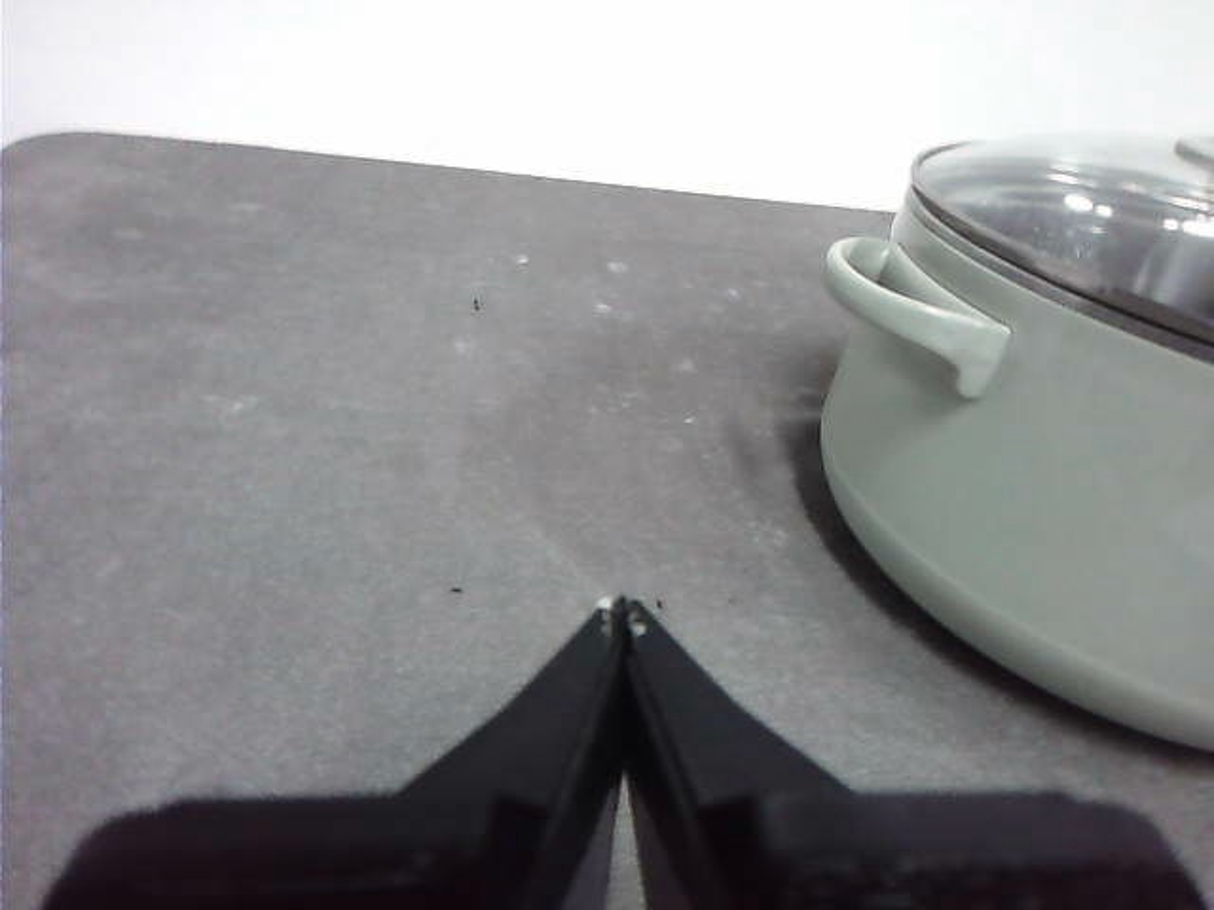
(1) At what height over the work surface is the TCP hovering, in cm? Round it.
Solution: Roughly 12 cm
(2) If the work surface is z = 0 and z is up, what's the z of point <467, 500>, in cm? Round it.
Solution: Roughly 0 cm
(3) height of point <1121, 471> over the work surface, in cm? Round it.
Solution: Roughly 10 cm
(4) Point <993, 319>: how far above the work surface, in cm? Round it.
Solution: Roughly 12 cm
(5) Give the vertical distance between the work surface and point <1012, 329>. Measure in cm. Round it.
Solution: Roughly 12 cm
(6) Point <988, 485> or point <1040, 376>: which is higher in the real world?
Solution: Point <1040, 376>
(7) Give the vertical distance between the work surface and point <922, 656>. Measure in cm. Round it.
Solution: Roughly 0 cm
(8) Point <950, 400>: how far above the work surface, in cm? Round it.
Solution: Roughly 9 cm
